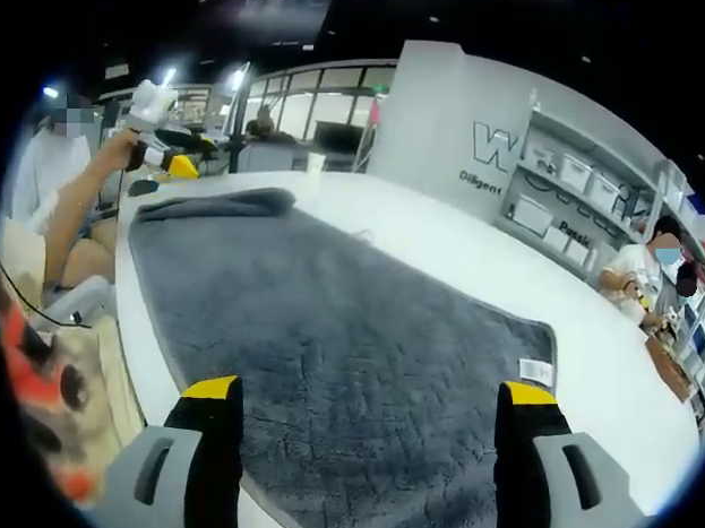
farther from lens, the spot at pixel (439, 98) or the spot at pixel (308, 461) - The spot at pixel (439, 98)
the spot at pixel (347, 474) camera distance - 100 mm
foreground pick, the spot at pixel (407, 456) vs the spot at pixel (465, 121) - The spot at pixel (407, 456)
the spot at pixel (347, 474) ↔ the spot at pixel (388, 319) distance - 161 mm
measured distance the spot at pixel (418, 101) to the spot at pixel (407, 456) - 3123 mm
the spot at pixel (388, 319) observed depth - 241 mm
depth to the spot at pixel (418, 101) - 2316 mm
